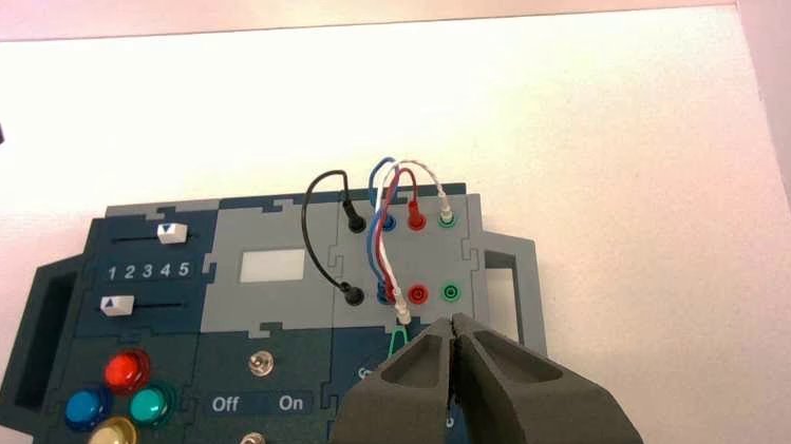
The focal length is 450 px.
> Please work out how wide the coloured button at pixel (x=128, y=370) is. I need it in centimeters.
2.9 centimeters
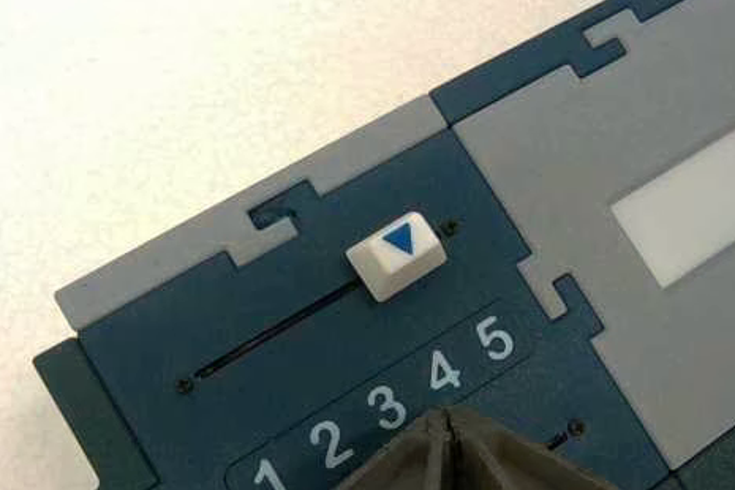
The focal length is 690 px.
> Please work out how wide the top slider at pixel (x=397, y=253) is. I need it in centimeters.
1.9 centimeters
